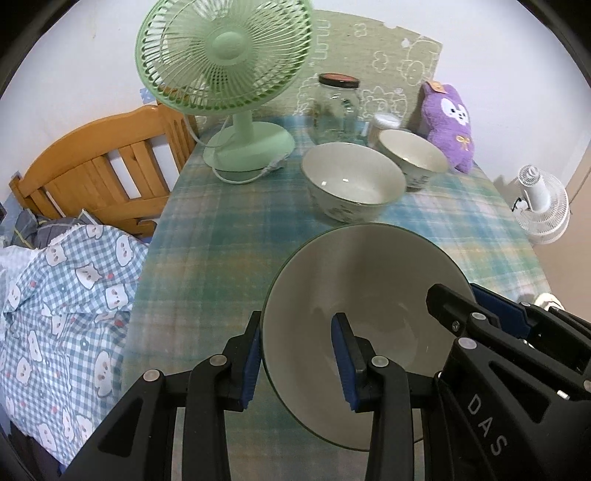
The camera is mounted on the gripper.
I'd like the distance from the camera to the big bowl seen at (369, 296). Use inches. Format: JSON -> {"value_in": 5.7}
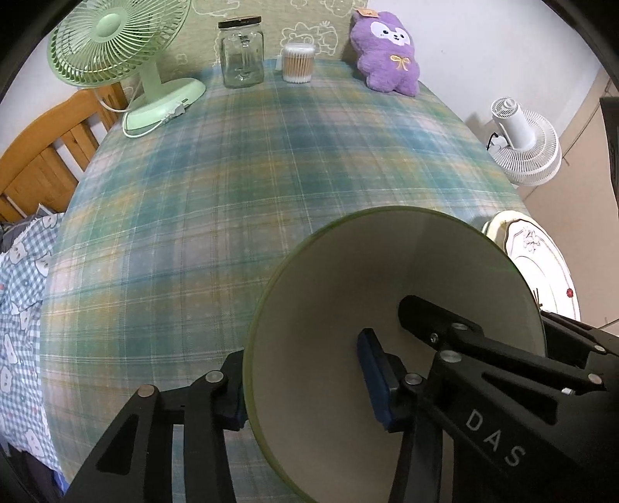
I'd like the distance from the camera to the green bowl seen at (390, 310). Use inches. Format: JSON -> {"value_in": 4.7}
